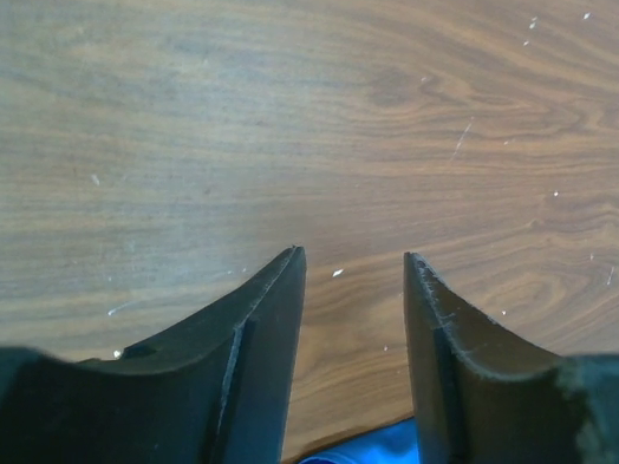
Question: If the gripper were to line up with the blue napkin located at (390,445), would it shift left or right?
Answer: right

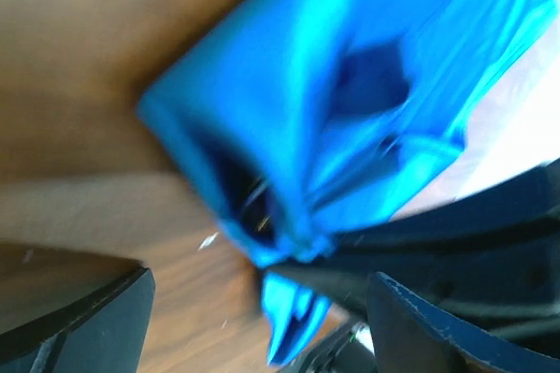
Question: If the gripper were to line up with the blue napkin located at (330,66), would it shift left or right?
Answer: right

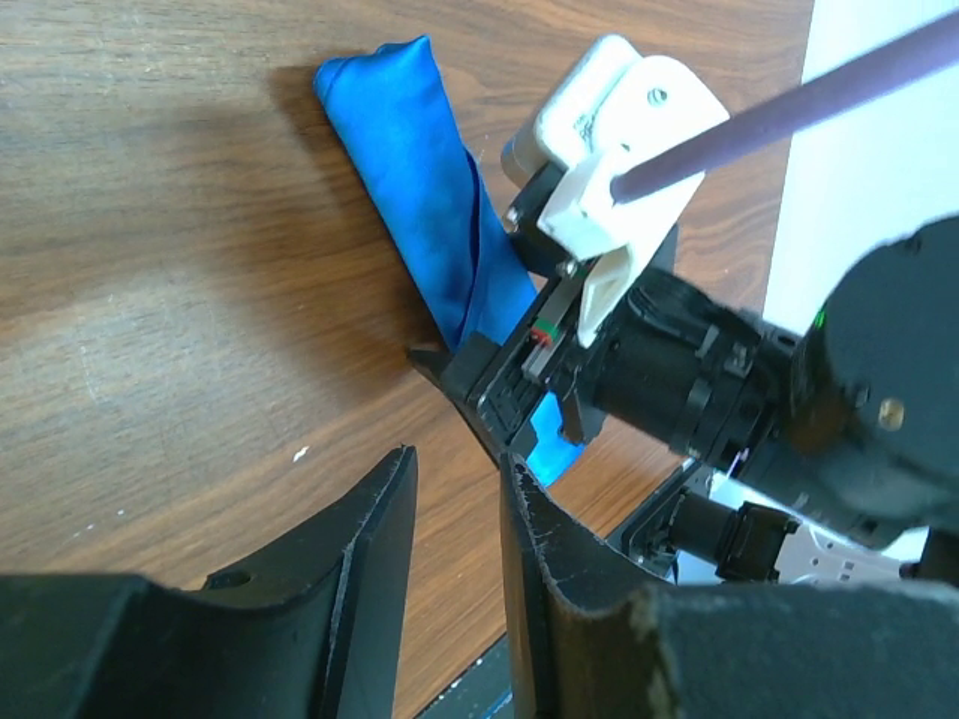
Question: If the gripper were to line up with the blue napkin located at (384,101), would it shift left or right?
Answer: left

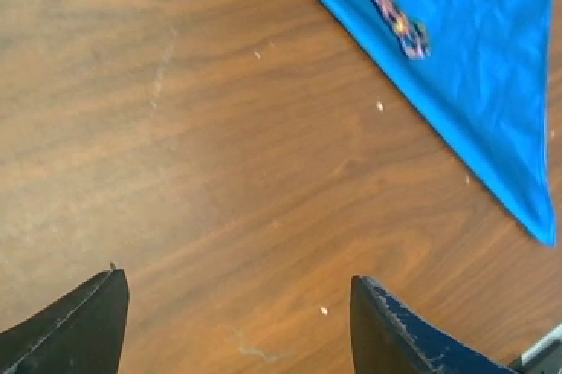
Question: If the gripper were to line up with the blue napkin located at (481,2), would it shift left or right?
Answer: right

